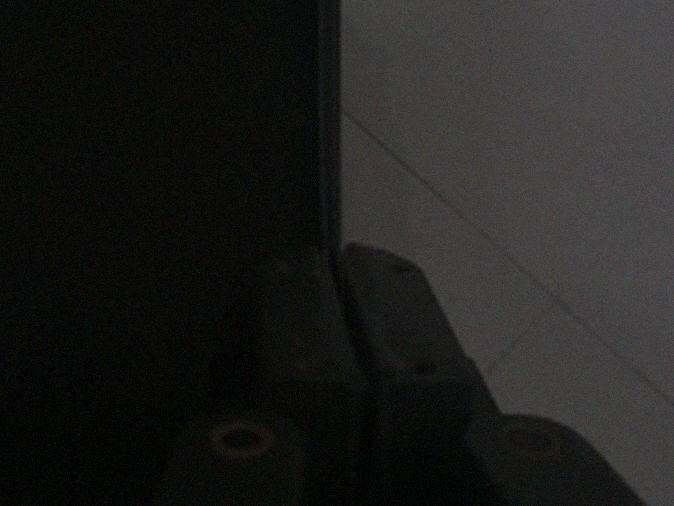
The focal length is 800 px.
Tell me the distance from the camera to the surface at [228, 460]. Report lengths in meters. approx. 0.069 m
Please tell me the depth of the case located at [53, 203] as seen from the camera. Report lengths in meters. approx. 0.142 m
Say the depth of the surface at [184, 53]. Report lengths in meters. approx. 0.152 m
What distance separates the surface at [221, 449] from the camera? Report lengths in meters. approx. 0.070 m
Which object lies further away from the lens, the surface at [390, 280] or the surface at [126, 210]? the surface at [126, 210]
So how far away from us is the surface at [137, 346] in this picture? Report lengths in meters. approx. 0.137 m
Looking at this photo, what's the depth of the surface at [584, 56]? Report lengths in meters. approx. 0.159 m
